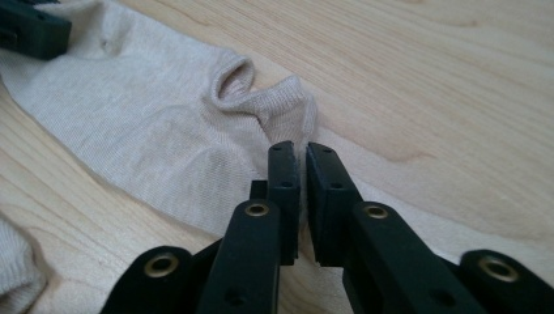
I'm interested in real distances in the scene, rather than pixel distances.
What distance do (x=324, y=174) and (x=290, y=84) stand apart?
1.88 inches

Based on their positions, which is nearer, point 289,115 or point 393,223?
point 393,223

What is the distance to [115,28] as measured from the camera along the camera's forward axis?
0.15m

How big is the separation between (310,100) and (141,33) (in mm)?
101

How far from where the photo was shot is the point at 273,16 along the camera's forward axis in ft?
0.54

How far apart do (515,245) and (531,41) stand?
0.12 metres

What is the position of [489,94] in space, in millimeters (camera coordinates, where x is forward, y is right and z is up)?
(134, 101, 29)

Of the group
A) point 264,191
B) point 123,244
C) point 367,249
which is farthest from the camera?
point 123,244

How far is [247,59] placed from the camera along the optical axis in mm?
137

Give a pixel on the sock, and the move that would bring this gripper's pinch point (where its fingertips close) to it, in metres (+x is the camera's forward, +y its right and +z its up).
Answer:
(150,123), offset (-0.003, -0.057, 0.019)

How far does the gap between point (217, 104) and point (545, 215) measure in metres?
0.13

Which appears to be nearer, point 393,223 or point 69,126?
point 393,223

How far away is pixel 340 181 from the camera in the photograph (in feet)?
0.25

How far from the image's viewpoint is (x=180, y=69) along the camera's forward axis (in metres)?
0.13

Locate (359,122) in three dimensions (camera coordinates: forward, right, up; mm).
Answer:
(128, 37, 15)

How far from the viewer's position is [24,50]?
0.14 meters

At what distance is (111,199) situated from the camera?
11.3cm

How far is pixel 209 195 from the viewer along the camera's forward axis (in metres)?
0.09
